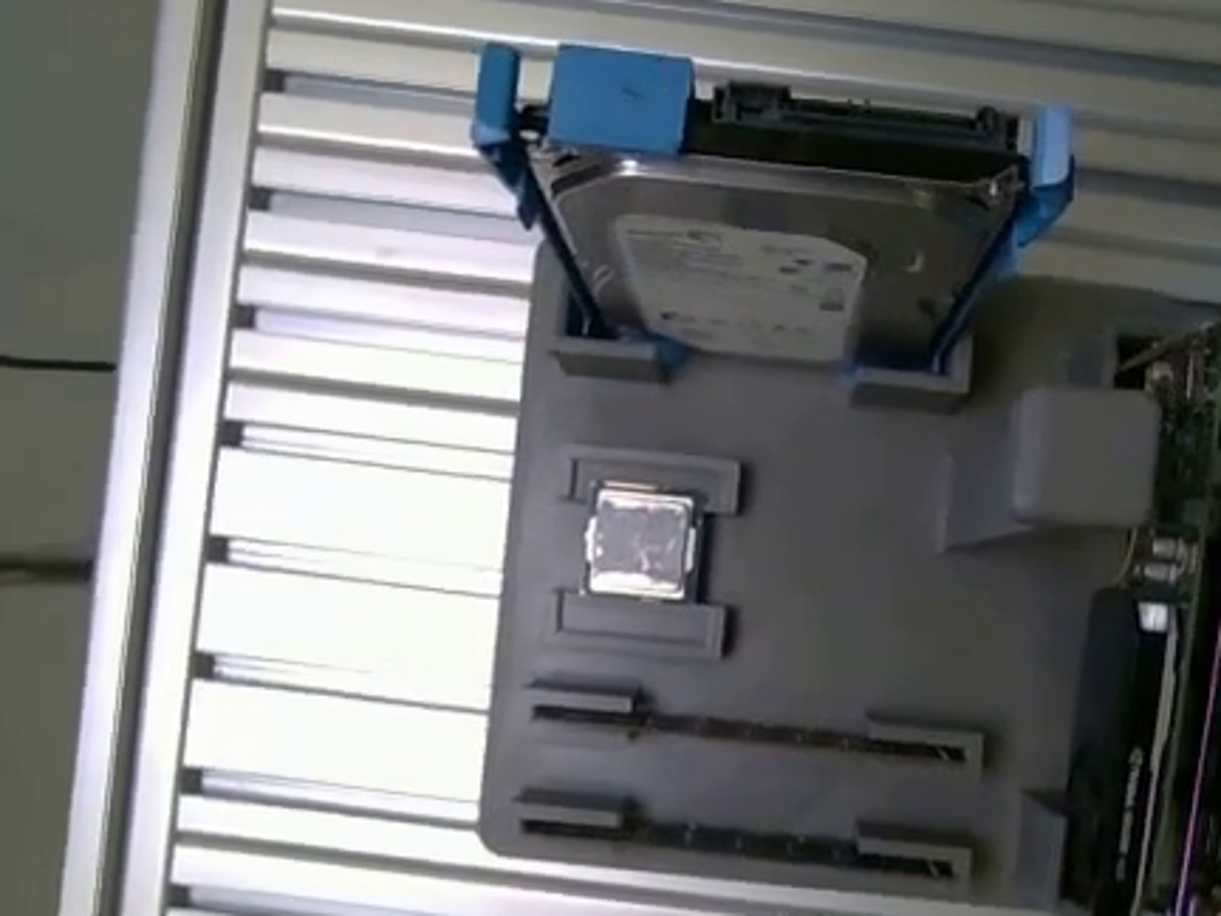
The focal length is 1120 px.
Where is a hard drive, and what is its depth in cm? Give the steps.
Location: (756, 221)
Edges: (509, 188), (1013, 257)
Apparent size = √((1013 − 509)² + (257 − 188)²) = 509 px
Real size ≈ 11.0 cm
Distance = focal length × real size ÷ apparent size = 1120 × 11.0 ÷ 509 = 24.2 cm
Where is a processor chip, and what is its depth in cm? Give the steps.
Location: (643, 527)
Edges: (637, 599), (644, 489)
Apparent size = √((644 − 637)² + (599 − 489)²) = 110 px
Real size ≈ 3.5 cm
Distance = focal length × real size ÷ apparent size = 1120 × 3.5 ÷ 110 = 35.6 cm
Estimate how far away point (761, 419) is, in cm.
36.4
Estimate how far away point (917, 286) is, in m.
0.274
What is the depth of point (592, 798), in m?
0.359
